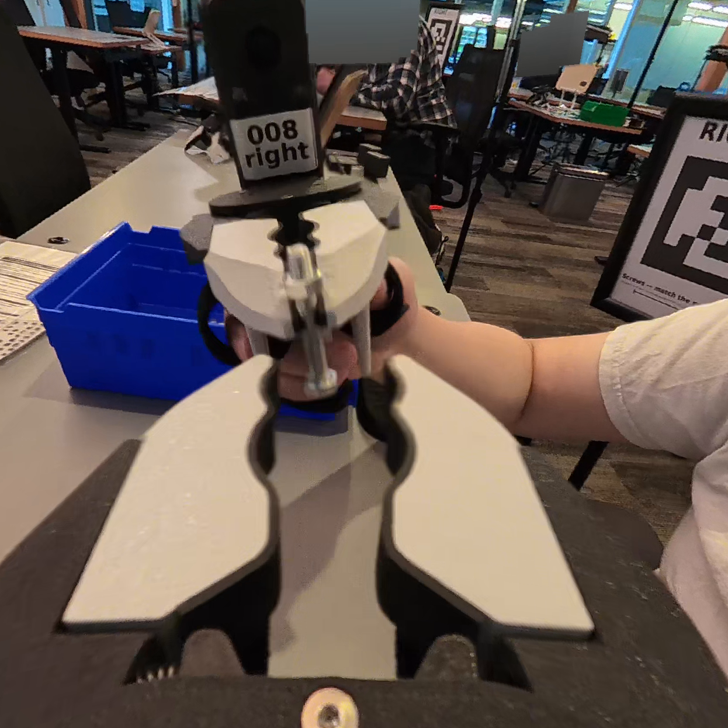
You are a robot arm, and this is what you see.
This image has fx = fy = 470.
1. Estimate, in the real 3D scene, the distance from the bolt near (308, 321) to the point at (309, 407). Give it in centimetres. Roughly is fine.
Roughly 12 centimetres
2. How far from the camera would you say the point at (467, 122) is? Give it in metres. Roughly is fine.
Roughly 2.24 metres
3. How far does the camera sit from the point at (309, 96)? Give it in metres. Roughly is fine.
Roughly 0.22 metres
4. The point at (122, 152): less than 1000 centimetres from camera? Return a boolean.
True
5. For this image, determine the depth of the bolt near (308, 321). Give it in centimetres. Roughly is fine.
Roughly 13 centimetres
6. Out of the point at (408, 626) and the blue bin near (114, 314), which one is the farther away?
The blue bin near (114, 314)
